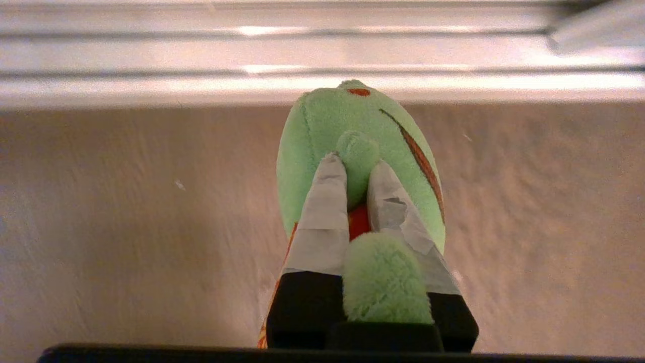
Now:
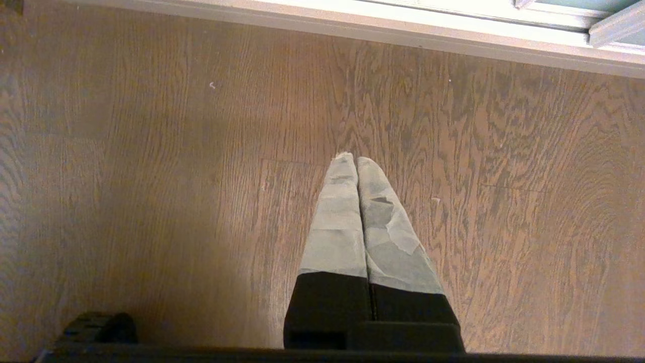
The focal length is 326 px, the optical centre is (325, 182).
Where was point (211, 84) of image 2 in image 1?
[178, 183]
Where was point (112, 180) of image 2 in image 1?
[93, 300]
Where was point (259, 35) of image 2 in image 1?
[223, 116]
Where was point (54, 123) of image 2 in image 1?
[12, 250]
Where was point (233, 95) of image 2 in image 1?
[206, 191]
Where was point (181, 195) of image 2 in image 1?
[172, 306]
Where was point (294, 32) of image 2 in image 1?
[265, 105]
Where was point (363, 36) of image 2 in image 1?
hidden
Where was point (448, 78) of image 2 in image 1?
[465, 135]
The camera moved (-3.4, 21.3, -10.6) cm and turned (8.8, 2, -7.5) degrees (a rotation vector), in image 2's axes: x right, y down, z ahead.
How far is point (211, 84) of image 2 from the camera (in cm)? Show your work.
Match in image 1: (178, 183)
Lens distortion: small
Without the rotation = (178, 183) rotated by (-8.8, -2, 7.5) degrees = (161, 213)
Disparity in y = 213 − 84 = 129 px
Pixels from centre = 213 − 182 = 31 px
Depth = (focal length × move down − pixels from centre × move ahead) ÷ disparity = (326 × 21.3 − 31 × (-10.6)) ÷ 129 = (6943.8 − (-328.6)) ÷ 129 = 7272.4 ÷ 129 = 56.4 cm
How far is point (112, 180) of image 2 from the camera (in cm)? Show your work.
Match in image 1: (93, 300)
Lens distortion: small
Without the rotation = (93, 300) rotated by (-8.8, -2, 7.5) degrees = (41, 328)
Disparity in y = 328 − 180 = 148 px
Pixels from centre = 328 − 182 = 146 px
Depth = (focal length × move down − pixels from centre × move ahead) ÷ disparity = (326 × 21.3 − 146 × (-10.6)) ÷ 148 = (6943.8 − (-1547.6)) ÷ 148 = 8491.4 ÷ 148 = 57.4 cm
